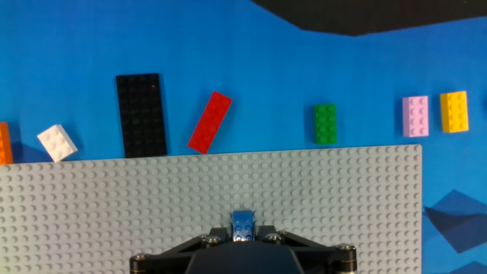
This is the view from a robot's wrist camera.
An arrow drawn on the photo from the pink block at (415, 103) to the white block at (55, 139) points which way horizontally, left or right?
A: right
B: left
B: left
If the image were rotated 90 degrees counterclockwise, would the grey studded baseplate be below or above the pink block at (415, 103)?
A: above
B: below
B: below
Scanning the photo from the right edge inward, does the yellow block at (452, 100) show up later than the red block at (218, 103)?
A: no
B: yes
A: no
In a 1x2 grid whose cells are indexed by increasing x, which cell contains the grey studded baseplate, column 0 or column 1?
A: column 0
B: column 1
A: column 0
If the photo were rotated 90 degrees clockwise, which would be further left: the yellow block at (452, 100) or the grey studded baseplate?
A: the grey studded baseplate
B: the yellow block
A: the grey studded baseplate
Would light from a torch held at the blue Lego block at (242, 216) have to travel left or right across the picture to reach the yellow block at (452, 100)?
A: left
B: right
B: right
